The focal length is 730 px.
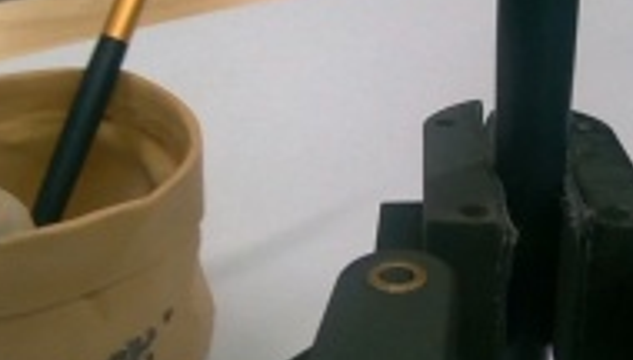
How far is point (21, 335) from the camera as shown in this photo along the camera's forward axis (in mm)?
163

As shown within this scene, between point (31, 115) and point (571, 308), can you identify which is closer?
point (571, 308)

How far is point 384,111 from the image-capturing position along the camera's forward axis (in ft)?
1.111

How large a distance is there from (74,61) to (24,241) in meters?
0.220

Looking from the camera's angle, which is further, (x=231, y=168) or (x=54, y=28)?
(x=54, y=28)

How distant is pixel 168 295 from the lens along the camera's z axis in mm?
184

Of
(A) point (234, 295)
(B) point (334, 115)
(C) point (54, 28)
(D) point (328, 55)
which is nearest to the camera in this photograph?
(A) point (234, 295)

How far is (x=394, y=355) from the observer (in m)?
0.062

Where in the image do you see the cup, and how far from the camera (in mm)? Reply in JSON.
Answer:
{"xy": [18, 261], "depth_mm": 153}

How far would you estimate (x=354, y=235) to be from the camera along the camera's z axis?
27.1 cm

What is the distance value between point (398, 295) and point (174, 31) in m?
0.335

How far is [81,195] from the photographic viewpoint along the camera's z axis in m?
0.213

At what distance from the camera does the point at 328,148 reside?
0.313m

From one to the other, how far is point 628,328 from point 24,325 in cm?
12.7

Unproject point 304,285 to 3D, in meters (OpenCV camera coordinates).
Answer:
(-0.003, 0.035, 0.250)

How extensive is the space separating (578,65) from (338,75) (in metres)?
0.137

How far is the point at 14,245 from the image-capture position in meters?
0.151

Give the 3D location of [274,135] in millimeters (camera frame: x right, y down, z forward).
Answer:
(-16, -20, 320)
